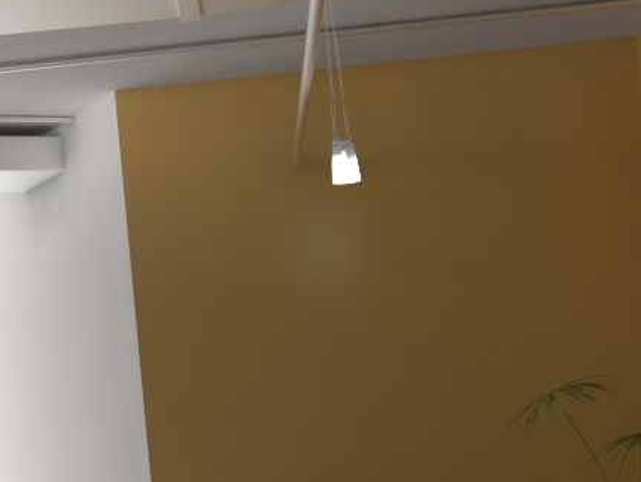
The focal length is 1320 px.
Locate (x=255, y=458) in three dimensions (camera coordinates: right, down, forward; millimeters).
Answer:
(-492, 1651, 9961)

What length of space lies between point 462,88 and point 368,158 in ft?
2.97

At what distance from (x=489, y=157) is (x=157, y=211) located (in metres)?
2.59

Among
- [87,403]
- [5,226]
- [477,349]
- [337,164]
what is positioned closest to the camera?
[337,164]

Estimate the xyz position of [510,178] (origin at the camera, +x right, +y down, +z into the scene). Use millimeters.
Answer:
(1445, -475, 10302)

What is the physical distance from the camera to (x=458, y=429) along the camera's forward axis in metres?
10.1

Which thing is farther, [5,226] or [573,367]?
[5,226]

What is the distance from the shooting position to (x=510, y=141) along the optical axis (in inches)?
407

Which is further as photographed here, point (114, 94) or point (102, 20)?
point (114, 94)

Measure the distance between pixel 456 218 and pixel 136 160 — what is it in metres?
2.51

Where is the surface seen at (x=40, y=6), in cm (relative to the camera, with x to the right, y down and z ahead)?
(-137, -115, 644)

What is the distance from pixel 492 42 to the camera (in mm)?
10164

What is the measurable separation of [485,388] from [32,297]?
434 centimetres

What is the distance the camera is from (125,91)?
1026cm

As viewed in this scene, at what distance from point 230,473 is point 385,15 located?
3.57m

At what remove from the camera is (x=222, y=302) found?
1009 cm

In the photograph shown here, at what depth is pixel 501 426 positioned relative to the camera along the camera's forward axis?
10071 millimetres

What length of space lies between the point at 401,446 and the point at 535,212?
2059 millimetres

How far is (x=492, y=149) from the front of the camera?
1032 centimetres

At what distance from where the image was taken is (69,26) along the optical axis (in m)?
6.81

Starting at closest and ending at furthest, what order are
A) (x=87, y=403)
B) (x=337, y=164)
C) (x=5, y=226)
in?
1. (x=337, y=164)
2. (x=87, y=403)
3. (x=5, y=226)

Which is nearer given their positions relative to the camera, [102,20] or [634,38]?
[102,20]

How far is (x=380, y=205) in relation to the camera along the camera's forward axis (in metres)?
10.2
